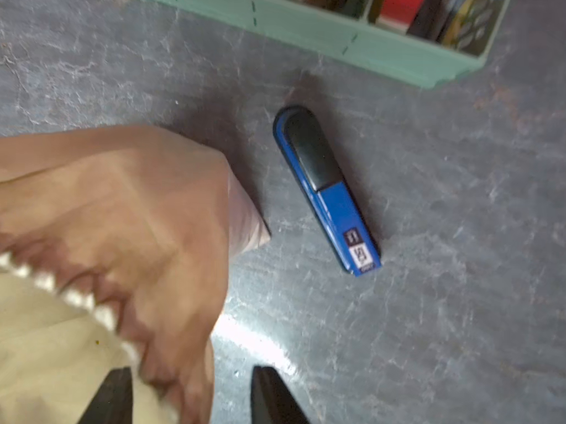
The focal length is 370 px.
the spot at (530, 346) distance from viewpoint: 16.0 in
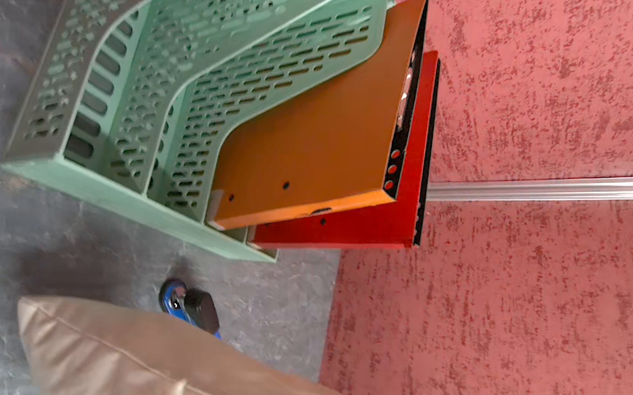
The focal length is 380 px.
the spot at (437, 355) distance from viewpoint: 33.2 in
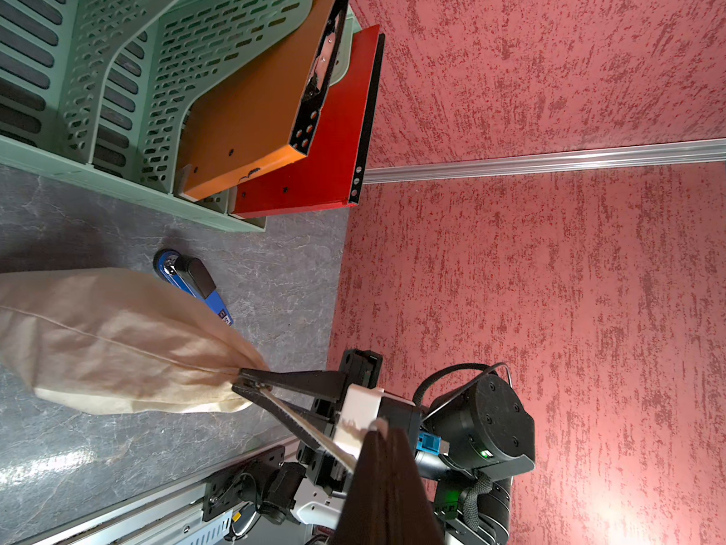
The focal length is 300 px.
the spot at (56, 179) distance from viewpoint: 14.7 in
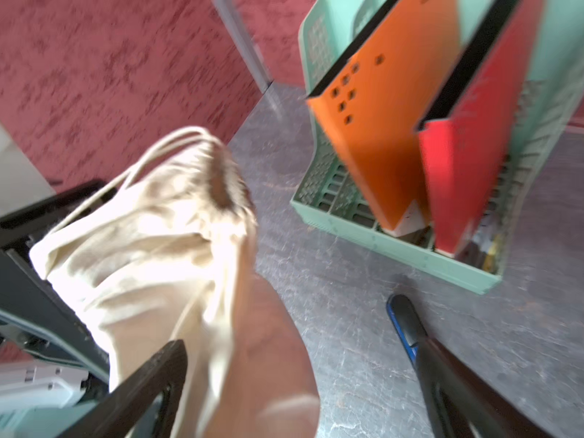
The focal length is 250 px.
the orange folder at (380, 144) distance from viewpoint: 10.9 in
